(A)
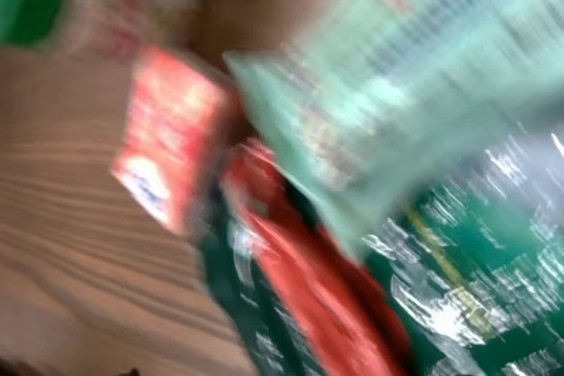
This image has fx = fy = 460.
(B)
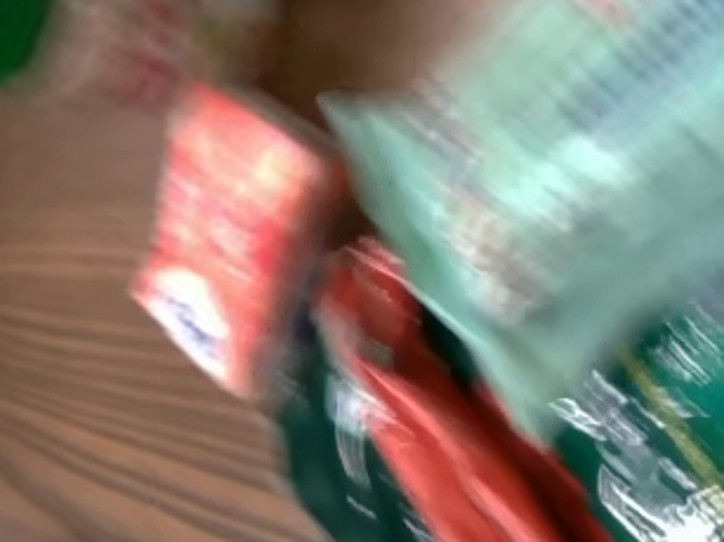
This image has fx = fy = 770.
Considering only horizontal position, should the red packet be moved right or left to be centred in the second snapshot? right
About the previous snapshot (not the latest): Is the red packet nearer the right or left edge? left
